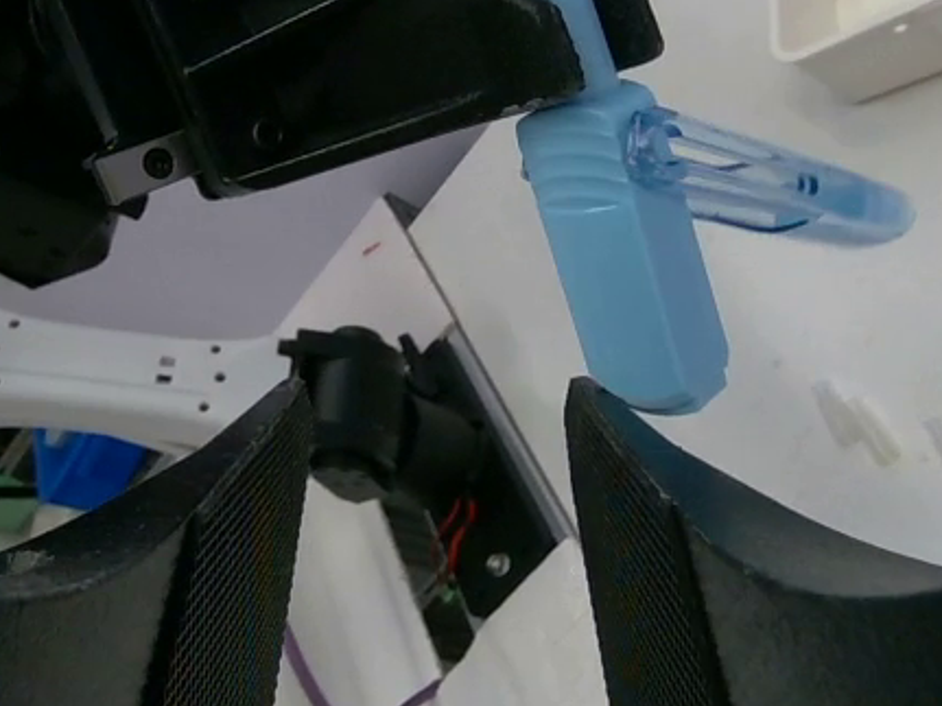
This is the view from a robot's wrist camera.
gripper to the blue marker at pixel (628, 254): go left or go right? right
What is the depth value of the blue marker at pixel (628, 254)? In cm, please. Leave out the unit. 11
